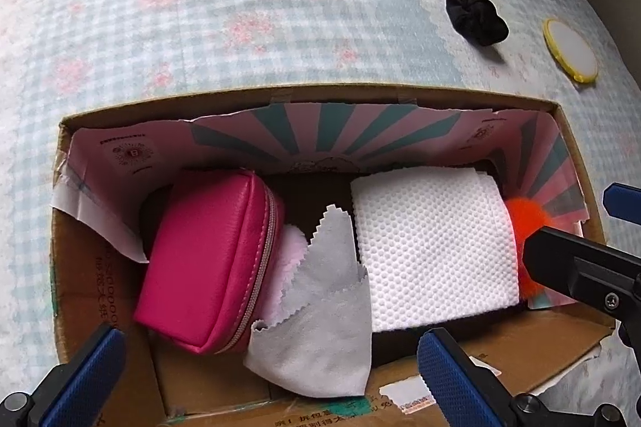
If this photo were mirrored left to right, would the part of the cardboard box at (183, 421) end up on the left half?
No
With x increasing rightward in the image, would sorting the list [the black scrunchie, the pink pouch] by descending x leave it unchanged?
Yes
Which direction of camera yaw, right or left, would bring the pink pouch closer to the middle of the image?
Left
